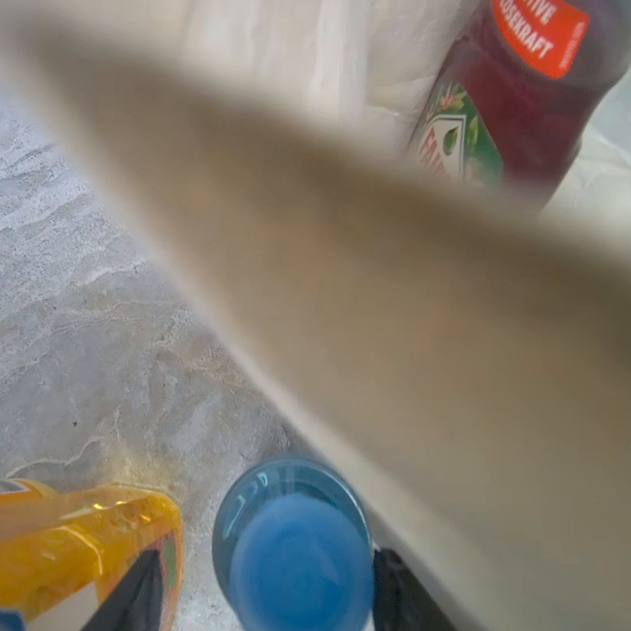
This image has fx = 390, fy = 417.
how far to the blue dish soap bottle at <297, 562> from the fingertips
(in cm)
1.4 centimeters
